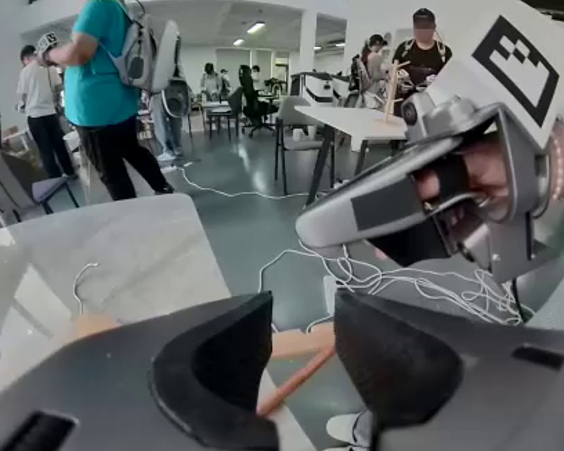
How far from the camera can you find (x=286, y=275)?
1.18 m

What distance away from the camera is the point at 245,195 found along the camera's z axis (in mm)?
1832

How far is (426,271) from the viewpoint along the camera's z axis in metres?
1.14

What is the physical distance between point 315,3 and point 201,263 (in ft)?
16.49

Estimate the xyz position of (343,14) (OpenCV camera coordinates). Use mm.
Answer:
(1217, -4396, 2912)

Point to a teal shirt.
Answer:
[107,60]

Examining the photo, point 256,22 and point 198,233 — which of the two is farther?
point 256,22

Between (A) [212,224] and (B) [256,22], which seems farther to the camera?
(B) [256,22]

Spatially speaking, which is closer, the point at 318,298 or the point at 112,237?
the point at 112,237

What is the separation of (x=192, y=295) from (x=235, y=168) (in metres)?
2.23

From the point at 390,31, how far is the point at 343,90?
4.428ft

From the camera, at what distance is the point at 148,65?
813mm

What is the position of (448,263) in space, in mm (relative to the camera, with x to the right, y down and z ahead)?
(1103, 298, 1168)

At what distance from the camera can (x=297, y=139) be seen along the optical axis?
5.333 ft

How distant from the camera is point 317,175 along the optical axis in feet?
5.08

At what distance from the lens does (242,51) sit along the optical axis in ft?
14.65

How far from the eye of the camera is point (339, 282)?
112.8cm

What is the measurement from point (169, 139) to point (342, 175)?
7.077ft
